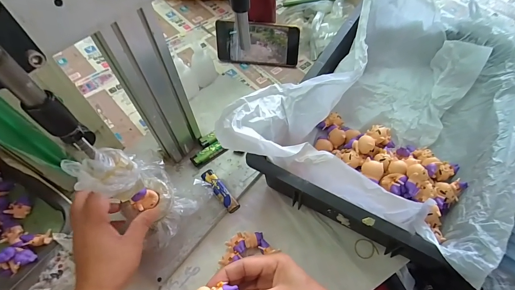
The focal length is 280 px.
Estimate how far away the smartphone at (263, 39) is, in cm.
56.8
